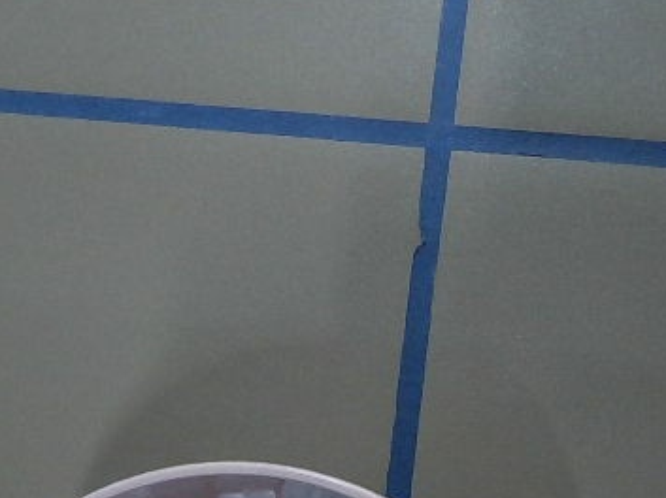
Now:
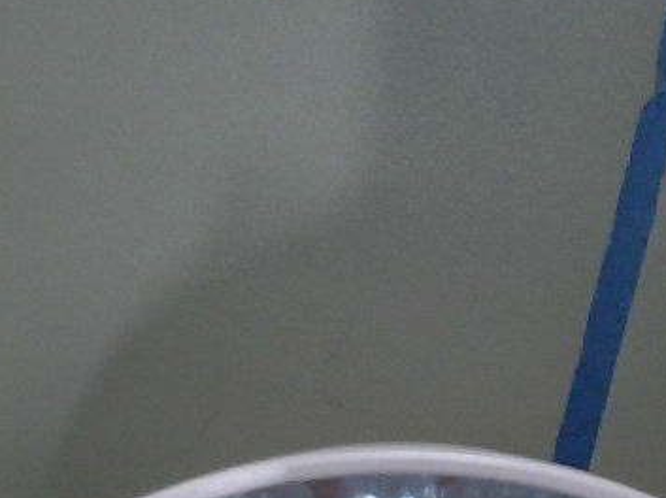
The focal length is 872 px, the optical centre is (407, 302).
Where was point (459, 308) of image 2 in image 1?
[314, 395]
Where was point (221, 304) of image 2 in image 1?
[166, 411]
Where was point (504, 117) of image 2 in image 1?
[328, 271]
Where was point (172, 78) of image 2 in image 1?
[126, 275]
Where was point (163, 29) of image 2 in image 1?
[118, 247]
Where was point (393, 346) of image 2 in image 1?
[275, 425]
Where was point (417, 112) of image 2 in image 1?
[274, 275]
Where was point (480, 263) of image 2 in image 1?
[323, 364]
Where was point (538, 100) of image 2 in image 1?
[347, 258]
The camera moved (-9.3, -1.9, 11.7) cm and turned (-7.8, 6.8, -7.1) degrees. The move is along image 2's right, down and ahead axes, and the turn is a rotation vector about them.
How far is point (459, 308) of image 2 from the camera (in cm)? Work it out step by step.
Match in image 1: (314, 395)
Lens distortion: small
Corrected for the turn = (314, 395) rotated by (7.8, -6.8, 7.1) degrees = (205, 258)
Shift in x = 205 - 459 = -254 px
Pixels from centre = 205 - 407 = -202 px
Depth = (focal length × move right - pixels from centre × move ahead) / shift = (872 × (-9.3) - (-202) × 11.7) / (-254) = (-8109.6 - (-2363.4)) / (-254) = -5746.2 / (-254) = 22.6 cm
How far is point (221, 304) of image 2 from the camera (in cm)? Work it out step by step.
Match in image 1: (166, 411)
Lens distortion: small
Corrected for the turn = (166, 411) rotated by (7.8, -6.8, 7.1) degrees = (47, 256)
Shift in x = 47 - 221 = -174 px
Pixels from centre = 47 - 407 = -360 px
Depth = (focal length × move right - pixels from centre × move ahead) / shift = (872 × (-9.3) - (-360) × 11.7) / (-174) = (-8109.6 - (-4212)) / (-174) = -3897.6 / (-174) = 22.4 cm
